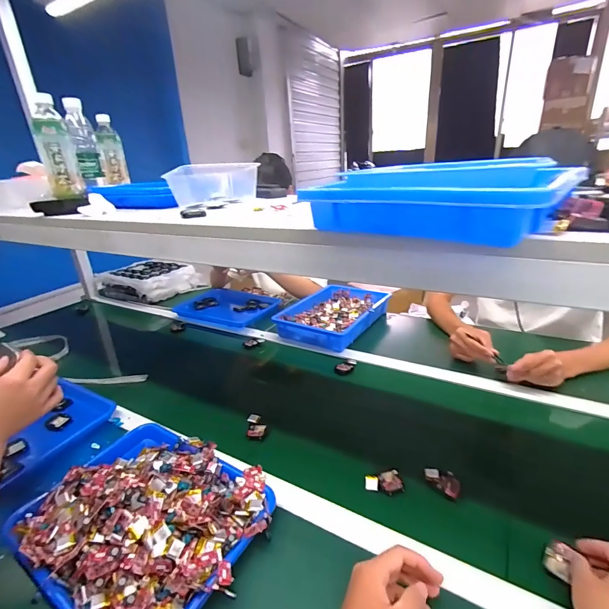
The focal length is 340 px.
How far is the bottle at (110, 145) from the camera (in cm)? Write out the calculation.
Edges: (103, 113), (119, 184)
Actual span ≈ 19.1 cm
Apparent span = sqrt((119 - 103)^2 + (184 - 113)^2) = 73 px
Depth = focal length * actual span / apparent span = 340 * 19.1 / 73 = 89.0 cm
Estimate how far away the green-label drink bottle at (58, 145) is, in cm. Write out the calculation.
Edges: (39, 92), (71, 198)
Actual span ≈ 23.1 cm
Apparent span = sqrt((71 - 39)^2 + (198 - 92)^2) = 111 px
Depth = focal length * actual span / apparent span = 340 * 23.1 / 111 = 70.8 cm
